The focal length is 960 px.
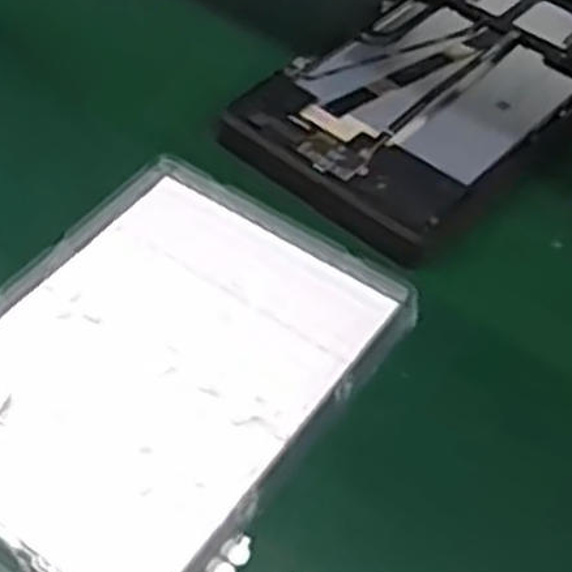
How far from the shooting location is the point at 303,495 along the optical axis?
0.422 meters

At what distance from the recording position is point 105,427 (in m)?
0.433

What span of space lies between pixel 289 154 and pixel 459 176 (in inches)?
3.80

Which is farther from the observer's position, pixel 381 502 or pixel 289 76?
pixel 289 76

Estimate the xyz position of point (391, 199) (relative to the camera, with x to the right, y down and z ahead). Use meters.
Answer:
(0.057, -0.047, 0.524)

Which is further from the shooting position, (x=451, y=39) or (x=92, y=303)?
(x=451, y=39)

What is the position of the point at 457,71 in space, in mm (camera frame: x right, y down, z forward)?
(107, -133, 592)

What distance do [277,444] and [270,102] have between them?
8.99 inches

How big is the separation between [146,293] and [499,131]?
0.752 ft

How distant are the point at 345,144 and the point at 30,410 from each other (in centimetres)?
23.2

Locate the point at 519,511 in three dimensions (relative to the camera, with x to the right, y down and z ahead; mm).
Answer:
(103, 99, 433)

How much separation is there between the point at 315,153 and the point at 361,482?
7.83 inches

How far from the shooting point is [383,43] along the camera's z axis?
2.007 feet

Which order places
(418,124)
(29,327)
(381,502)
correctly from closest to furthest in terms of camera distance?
1. (381,502)
2. (29,327)
3. (418,124)

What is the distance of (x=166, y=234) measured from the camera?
0.507 metres

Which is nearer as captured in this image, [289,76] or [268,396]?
[268,396]

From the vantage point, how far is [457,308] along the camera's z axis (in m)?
0.508

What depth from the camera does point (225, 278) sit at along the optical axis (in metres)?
0.490

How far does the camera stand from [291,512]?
1.368 ft

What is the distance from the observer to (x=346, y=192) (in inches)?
20.91

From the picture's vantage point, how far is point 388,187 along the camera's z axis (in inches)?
20.73

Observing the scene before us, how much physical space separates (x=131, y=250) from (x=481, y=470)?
205 mm

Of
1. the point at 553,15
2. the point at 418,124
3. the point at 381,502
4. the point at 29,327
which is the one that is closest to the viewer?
the point at 381,502
